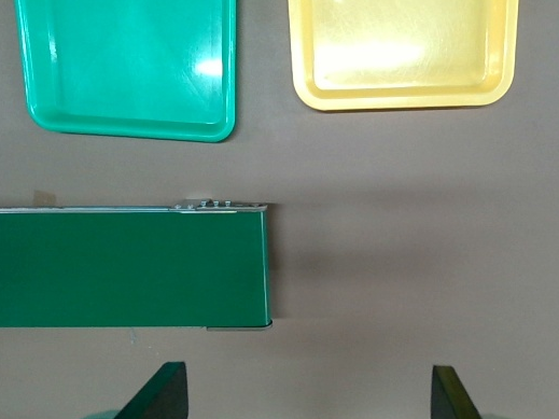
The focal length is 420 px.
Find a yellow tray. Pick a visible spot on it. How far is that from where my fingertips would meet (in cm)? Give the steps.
Where the fingertips would meet: at (313, 375), depth ≈ 16.4 cm
Yellow tray: at (389, 36), depth ≈ 50.9 cm
Ahead = object depth − fingertip depth = 50.9 − 16.4 = 34.5 cm
Right of the fingertips ≈ 7.0 cm
Down from the fingertips ≈ -29.0 cm
Straight-line distance = √(ahead² + right² + down²) = √(34.5² + 7.0² + (-29.0)²) = 45.6 cm
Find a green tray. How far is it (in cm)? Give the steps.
Pixel: (128, 43)
Edge pixels: (21, 52), (235, 52)
Span in pixels = 235 − 21 = 214 px
Actual span ≈ 25.4 cm
Distance = focal length × actual span ÷ span in pixels = 420 × 25.4 ÷ 214 = 49.9 cm
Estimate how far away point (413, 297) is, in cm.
59.3
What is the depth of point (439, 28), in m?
0.507
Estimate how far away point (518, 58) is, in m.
0.516
